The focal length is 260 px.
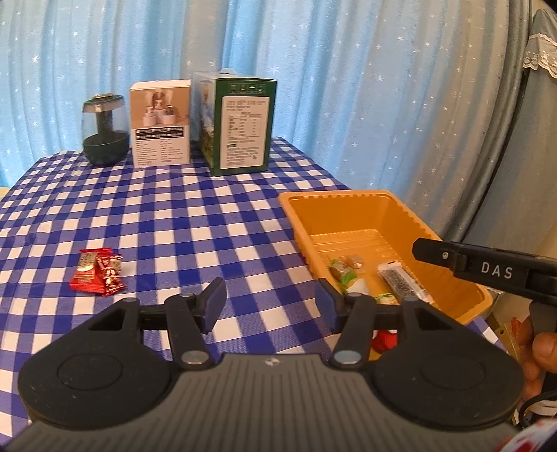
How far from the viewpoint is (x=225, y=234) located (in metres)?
0.379

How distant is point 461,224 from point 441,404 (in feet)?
4.346

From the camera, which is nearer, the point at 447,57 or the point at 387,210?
the point at 387,210

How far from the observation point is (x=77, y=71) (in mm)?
588

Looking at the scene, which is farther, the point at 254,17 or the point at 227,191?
the point at 254,17

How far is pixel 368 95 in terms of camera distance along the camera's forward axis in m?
0.759

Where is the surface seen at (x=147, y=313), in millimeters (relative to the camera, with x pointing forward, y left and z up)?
(87, 47, -36)

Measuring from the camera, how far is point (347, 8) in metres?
0.596

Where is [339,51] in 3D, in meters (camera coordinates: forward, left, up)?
(0.685, -0.220, 0.541)

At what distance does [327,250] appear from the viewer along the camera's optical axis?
1.242 feet

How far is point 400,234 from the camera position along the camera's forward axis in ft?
1.260

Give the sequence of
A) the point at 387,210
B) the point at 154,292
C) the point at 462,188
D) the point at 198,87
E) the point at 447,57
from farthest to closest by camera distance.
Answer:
the point at 462,188
the point at 447,57
the point at 198,87
the point at 387,210
the point at 154,292

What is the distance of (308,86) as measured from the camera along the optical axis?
2.551 ft

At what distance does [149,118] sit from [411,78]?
0.850 metres

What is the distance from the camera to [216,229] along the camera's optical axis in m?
0.386

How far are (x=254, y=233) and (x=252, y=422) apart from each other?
35.2 cm

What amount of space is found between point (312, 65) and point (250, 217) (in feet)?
2.028

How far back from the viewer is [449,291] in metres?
0.285

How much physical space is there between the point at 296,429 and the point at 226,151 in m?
0.501

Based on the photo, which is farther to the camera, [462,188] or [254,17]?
[462,188]

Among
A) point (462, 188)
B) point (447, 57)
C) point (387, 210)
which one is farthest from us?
point (462, 188)

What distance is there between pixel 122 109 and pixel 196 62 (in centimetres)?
24.3

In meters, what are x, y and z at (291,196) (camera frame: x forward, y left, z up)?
(0.366, -0.029, 0.034)
